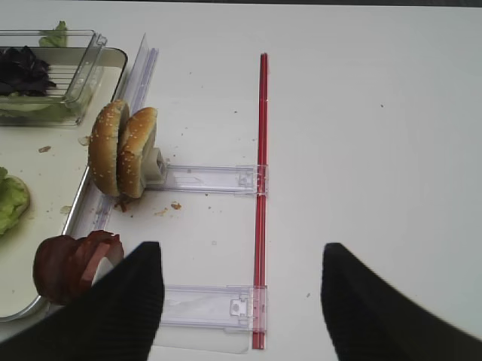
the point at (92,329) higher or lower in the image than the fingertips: lower
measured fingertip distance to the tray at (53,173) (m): 0.364
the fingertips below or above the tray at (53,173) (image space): below
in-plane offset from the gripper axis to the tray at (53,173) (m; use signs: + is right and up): [-0.210, -0.083]
